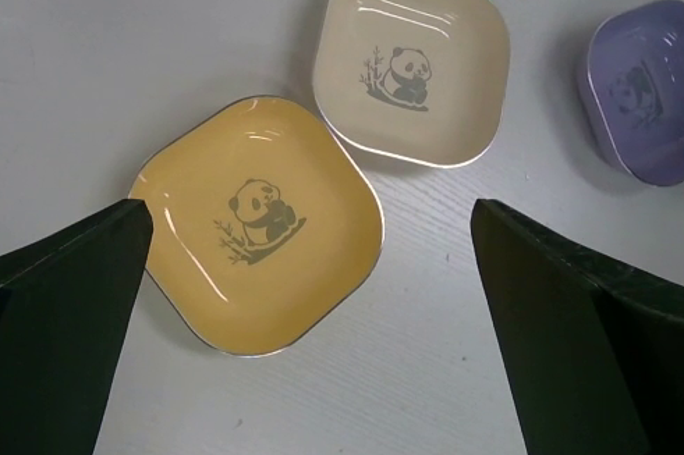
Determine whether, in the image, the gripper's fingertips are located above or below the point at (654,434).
above
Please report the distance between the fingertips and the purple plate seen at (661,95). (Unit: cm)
42.7
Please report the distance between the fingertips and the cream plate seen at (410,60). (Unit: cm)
28.4
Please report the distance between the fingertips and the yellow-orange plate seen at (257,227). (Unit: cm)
21.6
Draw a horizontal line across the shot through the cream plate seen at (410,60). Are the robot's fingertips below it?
yes
